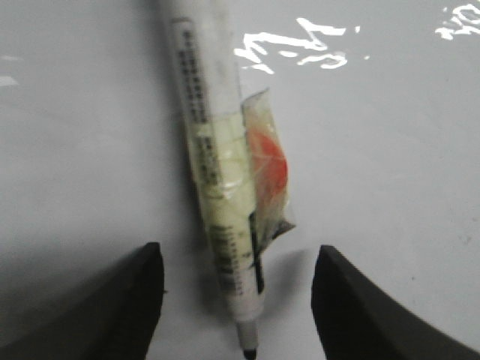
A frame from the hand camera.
[INFO] lateral and vertical end effector move to the marker at pixel (199,30): left 9 mm and up 71 mm
